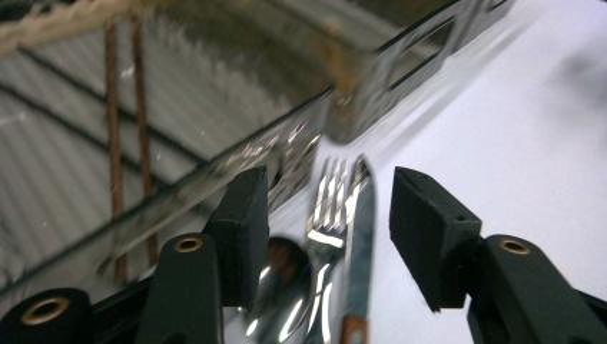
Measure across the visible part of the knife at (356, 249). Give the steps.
Real size ≈ 1.4 cm
Edges: (346, 249), (371, 251)
Size in pixels = √((371 - 346)² + (251 - 249)²) = 25 px
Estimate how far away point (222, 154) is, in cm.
11.4
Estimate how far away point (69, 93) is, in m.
0.225
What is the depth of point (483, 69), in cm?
29.7
